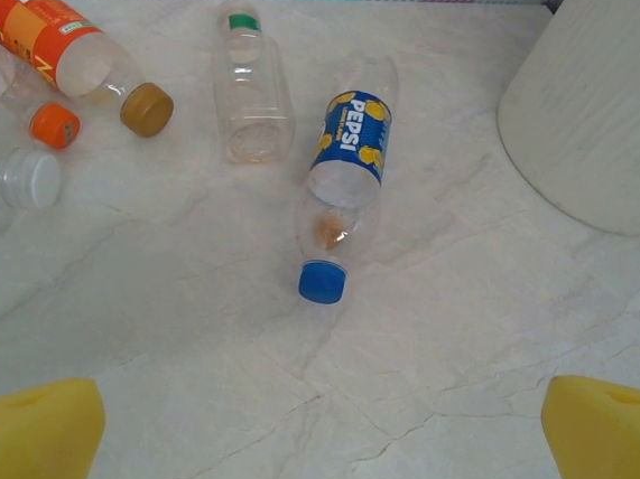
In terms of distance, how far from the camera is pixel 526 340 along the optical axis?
349 millimetres

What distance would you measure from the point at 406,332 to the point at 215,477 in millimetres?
161

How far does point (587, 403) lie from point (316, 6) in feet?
1.707

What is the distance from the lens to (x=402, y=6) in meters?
0.540

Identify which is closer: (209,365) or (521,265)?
(209,365)

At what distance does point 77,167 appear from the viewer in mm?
335

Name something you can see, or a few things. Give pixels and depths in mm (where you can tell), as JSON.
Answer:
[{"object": "cream bin", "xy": [606, 100], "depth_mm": 338}, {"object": "green band", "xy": [243, 21]}, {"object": "blue-labelled Pepsi bottle", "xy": [349, 178], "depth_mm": 318}]

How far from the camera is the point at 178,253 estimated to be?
0.320m

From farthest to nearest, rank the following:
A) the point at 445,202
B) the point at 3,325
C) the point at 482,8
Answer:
the point at 482,8 → the point at 445,202 → the point at 3,325

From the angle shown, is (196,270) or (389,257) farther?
(389,257)

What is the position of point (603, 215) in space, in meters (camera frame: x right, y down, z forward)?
(0.258, -0.022, 0.398)

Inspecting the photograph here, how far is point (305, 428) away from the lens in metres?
0.282

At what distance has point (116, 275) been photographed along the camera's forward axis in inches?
11.90

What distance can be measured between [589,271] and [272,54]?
34.3 centimetres

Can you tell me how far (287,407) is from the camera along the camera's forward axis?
28.6 centimetres

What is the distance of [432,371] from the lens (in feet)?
1.048

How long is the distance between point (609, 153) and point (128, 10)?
46.0cm

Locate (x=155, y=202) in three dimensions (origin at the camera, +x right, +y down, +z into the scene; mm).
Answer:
(-126, -29, 336)
